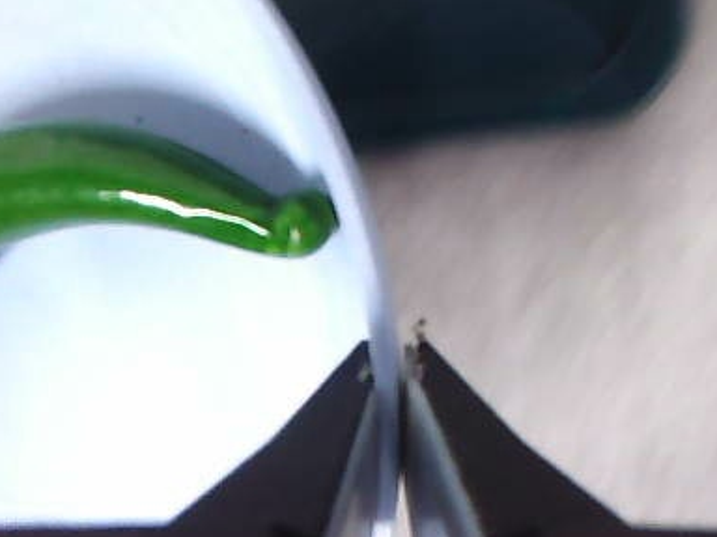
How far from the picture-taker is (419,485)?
0.111 m

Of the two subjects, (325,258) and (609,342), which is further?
(609,342)

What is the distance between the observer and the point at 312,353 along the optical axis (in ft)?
0.493

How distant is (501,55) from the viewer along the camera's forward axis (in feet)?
0.701

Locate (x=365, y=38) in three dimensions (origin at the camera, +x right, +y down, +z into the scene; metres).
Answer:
(0.002, -0.065, 0.232)

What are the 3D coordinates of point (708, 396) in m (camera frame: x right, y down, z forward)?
(0.085, 0.031, 0.205)

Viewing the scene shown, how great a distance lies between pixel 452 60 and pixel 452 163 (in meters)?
0.028

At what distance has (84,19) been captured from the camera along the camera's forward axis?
0.150 m

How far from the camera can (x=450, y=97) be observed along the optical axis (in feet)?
0.728

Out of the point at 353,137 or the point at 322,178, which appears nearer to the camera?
the point at 322,178

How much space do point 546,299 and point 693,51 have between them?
2.85 inches

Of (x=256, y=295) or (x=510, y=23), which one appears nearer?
(x=256, y=295)

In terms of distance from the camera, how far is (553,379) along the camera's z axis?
223 mm

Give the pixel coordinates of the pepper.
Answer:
(4, 213)

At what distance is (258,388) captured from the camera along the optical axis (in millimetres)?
159

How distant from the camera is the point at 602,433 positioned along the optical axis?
21.9cm

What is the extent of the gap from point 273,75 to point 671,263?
122mm

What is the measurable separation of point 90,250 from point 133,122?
0.103 ft
